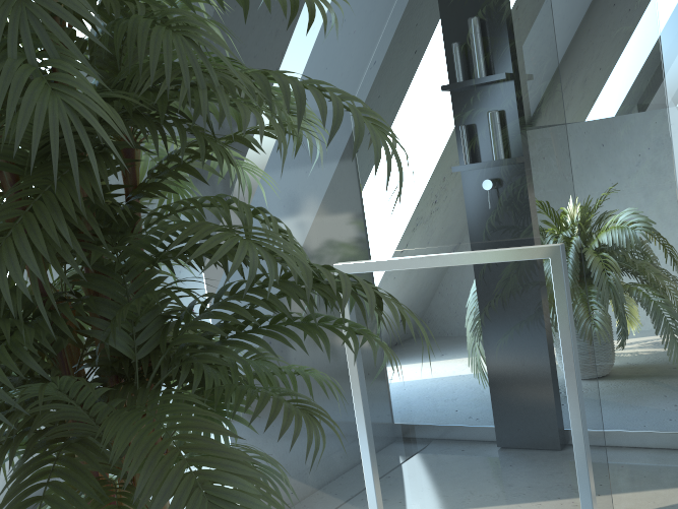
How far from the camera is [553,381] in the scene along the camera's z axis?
7.42 feet

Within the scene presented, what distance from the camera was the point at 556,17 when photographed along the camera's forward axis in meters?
3.14

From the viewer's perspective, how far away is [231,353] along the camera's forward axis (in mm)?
1278

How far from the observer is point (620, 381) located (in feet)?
10.5

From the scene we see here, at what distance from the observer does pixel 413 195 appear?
2.40m

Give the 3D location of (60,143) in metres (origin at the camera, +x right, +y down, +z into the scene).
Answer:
(-0.39, -0.16, 1.26)

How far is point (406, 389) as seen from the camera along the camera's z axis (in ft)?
8.20

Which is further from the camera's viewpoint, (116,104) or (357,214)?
(357,214)

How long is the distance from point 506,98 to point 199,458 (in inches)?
56.9

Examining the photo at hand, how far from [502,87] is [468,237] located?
387 mm

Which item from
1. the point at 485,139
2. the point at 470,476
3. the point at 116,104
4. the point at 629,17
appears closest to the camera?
the point at 116,104

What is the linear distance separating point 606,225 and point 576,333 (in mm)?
1041

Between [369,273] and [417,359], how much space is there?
270 mm

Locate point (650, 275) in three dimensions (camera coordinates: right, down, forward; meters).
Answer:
(1.06, 0.07, 3.09)

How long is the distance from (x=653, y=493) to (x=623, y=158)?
1103 mm

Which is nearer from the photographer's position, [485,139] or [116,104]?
[116,104]

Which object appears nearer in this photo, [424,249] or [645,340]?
[424,249]

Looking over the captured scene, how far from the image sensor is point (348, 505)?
8.75ft

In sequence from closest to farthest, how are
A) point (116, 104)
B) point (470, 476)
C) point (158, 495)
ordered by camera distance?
point (158, 495)
point (116, 104)
point (470, 476)

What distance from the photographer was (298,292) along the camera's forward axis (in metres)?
1.29

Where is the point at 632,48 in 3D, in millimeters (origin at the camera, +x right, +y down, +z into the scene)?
(977, -687, 3012)

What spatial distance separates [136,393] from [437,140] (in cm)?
127

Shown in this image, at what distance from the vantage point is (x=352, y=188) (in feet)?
8.21
